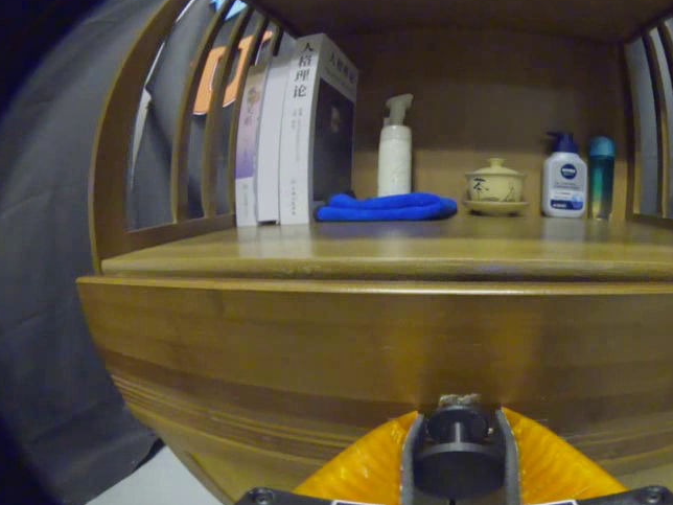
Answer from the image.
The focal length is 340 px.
[INFO] lens-to-point at (398, 260) distance: 132 millimetres
[INFO] estimated 3D distance, the point at (246, 382) to the point at (398, 260): 111 millimetres
[INFO] Euclidean distance the point at (259, 76) to the point at (553, 206): 433 millimetres
